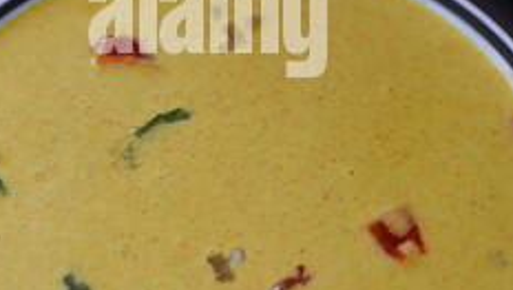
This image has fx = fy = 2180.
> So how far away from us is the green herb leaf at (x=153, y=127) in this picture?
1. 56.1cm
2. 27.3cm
1
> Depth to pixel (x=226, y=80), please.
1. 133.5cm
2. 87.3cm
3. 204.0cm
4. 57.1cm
4
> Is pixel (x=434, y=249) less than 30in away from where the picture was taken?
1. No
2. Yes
2
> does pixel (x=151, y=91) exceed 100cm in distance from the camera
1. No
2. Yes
1
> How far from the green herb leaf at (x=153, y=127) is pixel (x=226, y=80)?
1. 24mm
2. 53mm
1
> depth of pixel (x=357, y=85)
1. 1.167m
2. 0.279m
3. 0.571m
3
